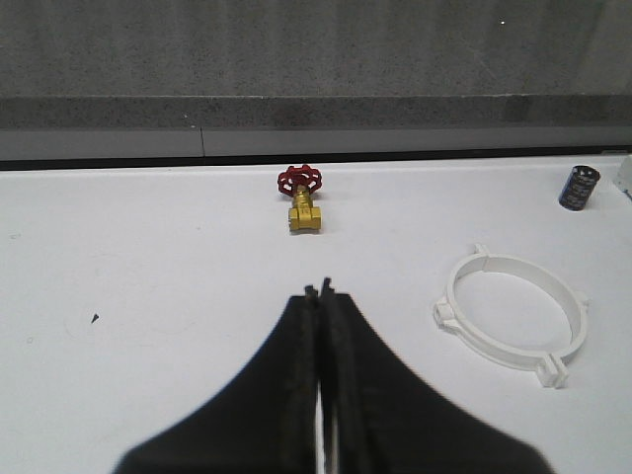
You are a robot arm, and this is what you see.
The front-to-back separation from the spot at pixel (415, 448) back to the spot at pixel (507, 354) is 13.6 inches.
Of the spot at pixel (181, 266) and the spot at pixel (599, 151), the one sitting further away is the spot at pixel (599, 151).
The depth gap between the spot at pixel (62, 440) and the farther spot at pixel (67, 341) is 2.5 inches.
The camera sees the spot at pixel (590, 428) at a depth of 14.8 inches.
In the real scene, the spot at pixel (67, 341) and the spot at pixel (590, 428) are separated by 16.8 inches, point to point.
